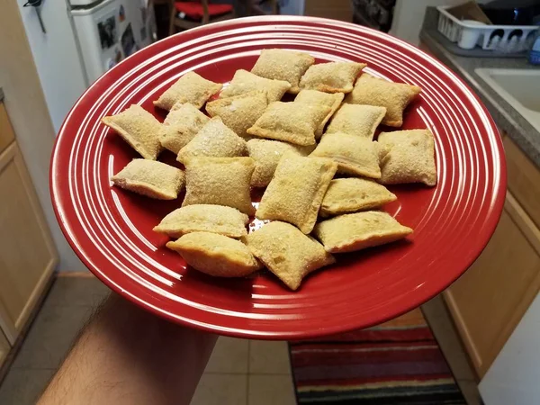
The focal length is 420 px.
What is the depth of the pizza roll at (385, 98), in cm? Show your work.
Edge pixels: (348, 93), (402, 123)
True size: about 4.4 cm
Size in pixels = sqrt((402 - 348)^2 + (123 - 93)^2) = 62 px
Depth = focal length * true size / size in pixels = 420 * 4.4 / 62 = 29.8 cm
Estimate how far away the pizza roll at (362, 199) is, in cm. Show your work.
Edge pixels: (319, 211), (396, 198)
True size: about 4.7 cm
Size in pixels = sqrt((396 - 319)^2 + (211 - 198)^2) = 78 px
Depth = focal length * true size / size in pixels = 420 * 4.7 / 78 = 25.3 cm
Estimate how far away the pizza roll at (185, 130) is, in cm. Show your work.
Edge pixels: (196, 107), (162, 146)
True size: about 3.5 cm
Size in pixels = sqrt((196 - 162)^2 + (146 - 107)^2) = 52 px
Depth = focal length * true size / size in pixels = 420 * 3.5 / 52 = 28.3 cm
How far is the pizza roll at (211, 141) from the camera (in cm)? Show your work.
Edge pixels: (177, 154), (246, 144)
True size: about 4.6 cm
Size in pixels = sqrt((246 - 177)^2 + (154 - 144)^2) = 70 px
Depth = focal length * true size / size in pixels = 420 * 4.6 / 70 = 27.6 cm
